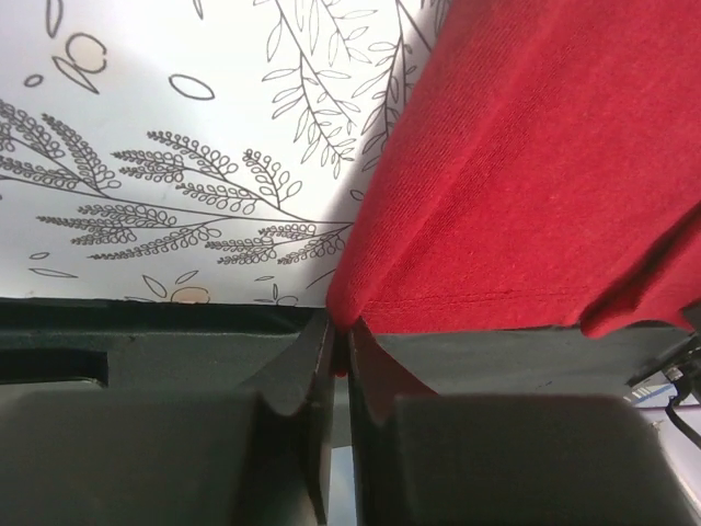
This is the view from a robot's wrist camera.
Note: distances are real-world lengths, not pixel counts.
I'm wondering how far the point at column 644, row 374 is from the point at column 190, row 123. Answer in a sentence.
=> I get 43.4 centimeters.
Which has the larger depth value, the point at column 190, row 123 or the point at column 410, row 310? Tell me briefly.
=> The point at column 410, row 310, by depth.
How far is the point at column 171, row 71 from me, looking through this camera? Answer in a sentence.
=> That's 7.4 centimeters.
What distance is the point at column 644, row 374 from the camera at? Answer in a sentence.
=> It's roughly 37.4 centimeters from the lens.
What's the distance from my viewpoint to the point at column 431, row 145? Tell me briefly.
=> Looks like 9.2 centimeters.
